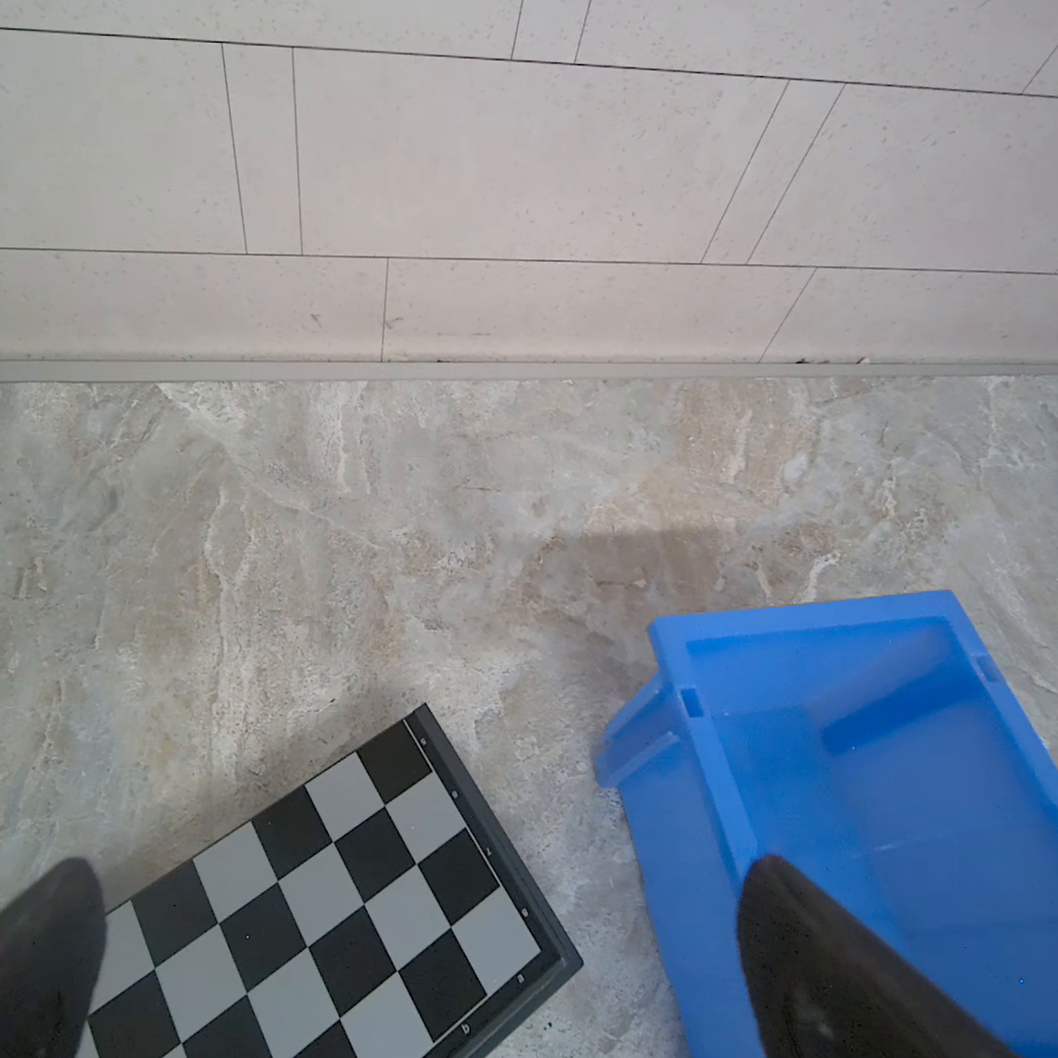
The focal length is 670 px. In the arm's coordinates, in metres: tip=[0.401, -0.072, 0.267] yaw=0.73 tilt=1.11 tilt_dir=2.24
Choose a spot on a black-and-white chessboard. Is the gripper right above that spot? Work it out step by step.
Black-and-white chessboard: at (362, 936)
Going straight down, the gripper lands at: (377, 958)
Offset right in the image ≈ -0.006 m
Offset up in the image ≈ 0.007 m
Image right, in the arm's axes = (cos(yaw), sin(yaw)) = (cos(0.73), sin(0.73)) = (0.745, 0.667)
Image up, in the arm's axes = (-sin(yaw), cos(yaw)) = (-0.667, 0.745)
Move = offset right × image right + offset up × image up = -0.006 × (0.745, 0.667) + 0.007 × (-0.667, 0.745) = (-0.009, 0.001) m
Target = tip + move = (0.401, -0.072) + (-0.009, 0.001) = (0.392, -0.071) m
Length of the move = √((-0.009)² + 0.001²) = 0.009 m
Lined up (within 0.02 m)? 0.009 < 0.02, so yes
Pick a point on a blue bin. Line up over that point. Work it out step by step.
Blue bin: at (823, 734)
Going straight down, the gripper lands at: (377, 958)
Offset right in the image ≈ 0.247 m
Offset up in the image ≈ 0.099 m
Image right, in the arm's axes = (cos(yaw), sin(yaw)) = (cos(0.73), sin(0.73)) = (0.745, 0.667)
Image up, in the arm's axes = (-sin(yaw), cos(yaw)) = (-0.667, 0.745)
Move = offset right × image right + offset up × image up = 0.247 × (0.745, 0.667) + 0.099 × (-0.667, 0.745) = (0.118, 0.239) m
Target = tip + move = (0.401, -0.072) + (0.118, 0.239) = (0.519, 0.167) m
Length of the move = √(0.118² + 0.239²) = 0.267 m
Lined up to begin with (within 0.02 m)? 0.267 ≥ 0.02, so no
